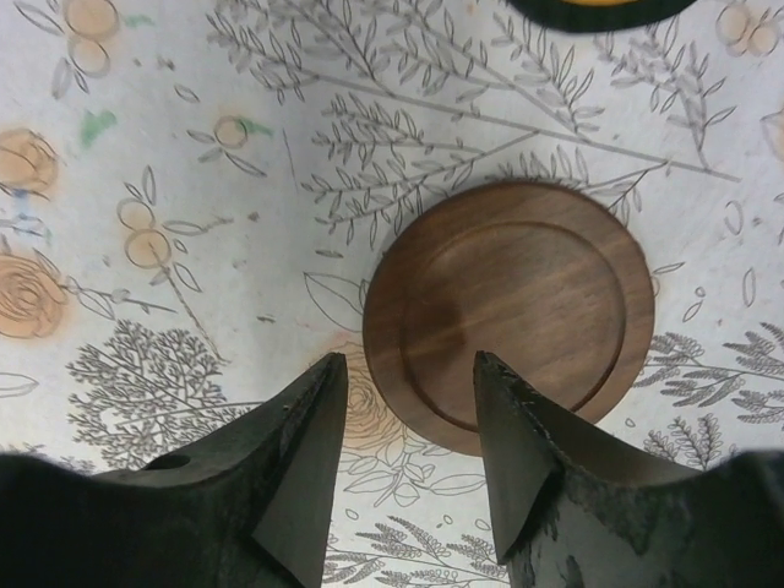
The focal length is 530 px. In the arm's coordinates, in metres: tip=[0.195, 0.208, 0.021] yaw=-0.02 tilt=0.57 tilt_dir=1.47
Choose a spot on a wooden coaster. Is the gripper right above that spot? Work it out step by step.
Wooden coaster: at (510, 278)
Where the gripper would land: (408, 345)
Offset right in the image ≈ 0.031 m
Offset up in the image ≈ 0.021 m
Image right, in the arm's axes = (cos(yaw), sin(yaw)) = (cos(-0.02), sin(-0.02)) = (1.000, -0.020)
Image up, in the arm's axes = (-sin(yaw), cos(yaw)) = (0.020, 1.000)
Move = offset right · image right + offset up · image up = 0.031 · (1.000, -0.020) + 0.021 · (0.020, 1.000) = (0.031, 0.020) m
Goal = tip + move = (0.195, 0.208) + (0.031, 0.020) = (0.226, 0.228) m
Distance to move = √(0.031² + 0.020²) = 0.037 m
Lined up (within 0.02 m)? 0.037 ≥ 0.02, so no
